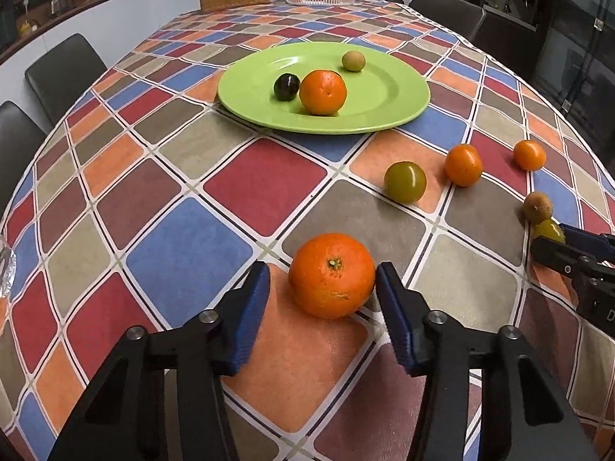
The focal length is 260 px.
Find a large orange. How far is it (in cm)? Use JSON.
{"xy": [332, 281], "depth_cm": 10.4}
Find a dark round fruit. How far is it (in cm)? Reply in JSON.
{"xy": [286, 86], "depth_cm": 22.4}
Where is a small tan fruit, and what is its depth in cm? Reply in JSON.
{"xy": [353, 60], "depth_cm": 27.0}
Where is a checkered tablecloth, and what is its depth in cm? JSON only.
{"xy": [177, 252], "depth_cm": 14.0}
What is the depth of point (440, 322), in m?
0.07
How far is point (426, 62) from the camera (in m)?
0.34
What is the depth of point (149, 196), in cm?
16.6
